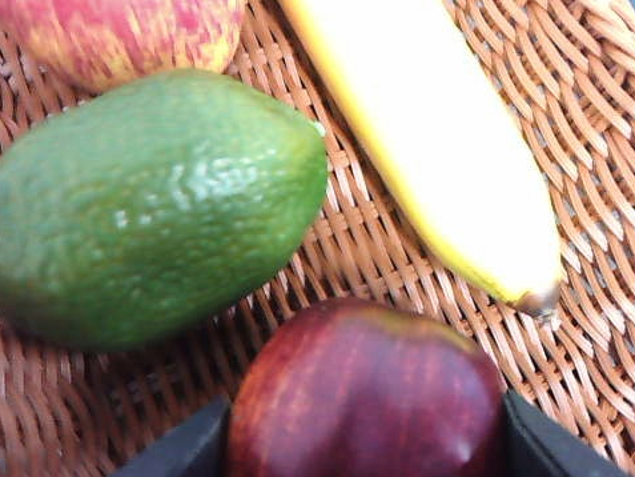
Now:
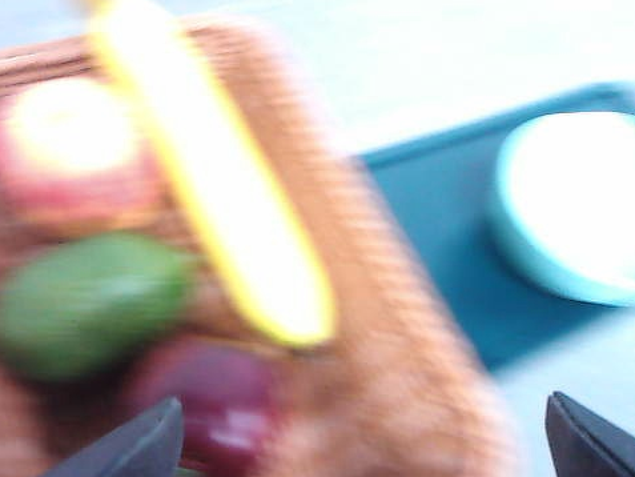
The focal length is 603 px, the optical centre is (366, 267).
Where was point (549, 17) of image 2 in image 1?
out of view
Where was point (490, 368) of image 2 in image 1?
out of view
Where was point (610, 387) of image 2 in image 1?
out of view
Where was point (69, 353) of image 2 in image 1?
[113, 303]
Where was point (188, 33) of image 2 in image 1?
out of view
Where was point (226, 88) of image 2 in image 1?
out of view
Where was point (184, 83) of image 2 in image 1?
out of view
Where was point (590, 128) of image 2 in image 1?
out of view
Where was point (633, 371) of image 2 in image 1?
out of view
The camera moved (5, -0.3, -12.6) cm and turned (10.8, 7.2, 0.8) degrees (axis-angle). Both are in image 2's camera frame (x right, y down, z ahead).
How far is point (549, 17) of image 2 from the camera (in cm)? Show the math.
In image 1: out of view, so can't triangulate
Depth by eye ≈ 50.4 cm
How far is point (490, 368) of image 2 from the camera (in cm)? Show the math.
In image 1: out of view, so can't triangulate
Depth by eye ≈ 33.1 cm
